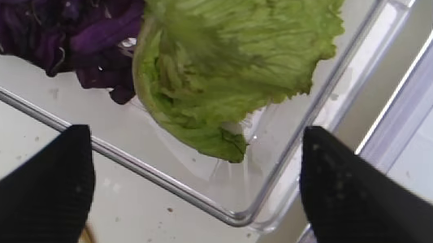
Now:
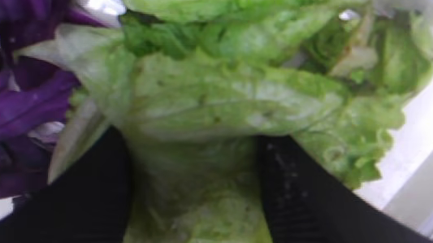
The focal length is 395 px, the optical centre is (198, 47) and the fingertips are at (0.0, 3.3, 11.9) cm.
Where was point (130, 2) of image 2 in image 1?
out of view
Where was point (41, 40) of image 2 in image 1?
out of view
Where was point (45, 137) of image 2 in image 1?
[127, 48]
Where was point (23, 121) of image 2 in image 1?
[114, 37]
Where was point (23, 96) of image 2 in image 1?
[113, 21]
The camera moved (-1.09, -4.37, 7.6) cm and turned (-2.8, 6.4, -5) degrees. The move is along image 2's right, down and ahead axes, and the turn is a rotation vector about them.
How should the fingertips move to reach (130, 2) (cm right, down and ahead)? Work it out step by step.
Match in image 1: out of view, so can't triangulate
Depth by eye ≈ 11.1 cm
Right of the camera = (x - centre x) × depth / focal length = (130 - 198) × 11.1 / 395 = -1.9 cm
Down from the camera = (y - centre y) × depth / focal length = (2 - 47) × 11.1 / 395 = -1.3 cm
From the fingertips = (right, down, depth) - fingertips = (-1.9, -1.3, 11.1) - (0.0, 3.3, 11.9) = (-1.9, -4.6, -0.8) cm
Would the fingertips close on that exact spot? no
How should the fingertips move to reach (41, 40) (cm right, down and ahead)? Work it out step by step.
Match in image 1: out of view, so can't triangulate
Depth by eye ≈ 11.5 cm
Right of the camera = (x - centre x) × depth / focal length = (41 - 198) × 11.5 / 395 = -4.6 cm
Down from the camera = (y - centre y) × depth / focal length = (40 - 47) × 11.5 / 395 = -0.2 cm
From the fingertips = (right, down, depth) - fingertips = (-4.6, -0.2, 11.5) - (0.0, 3.3, 11.9) = (-4.6, -3.5, -0.4) cm
Would the fingertips close on that exact spot? no
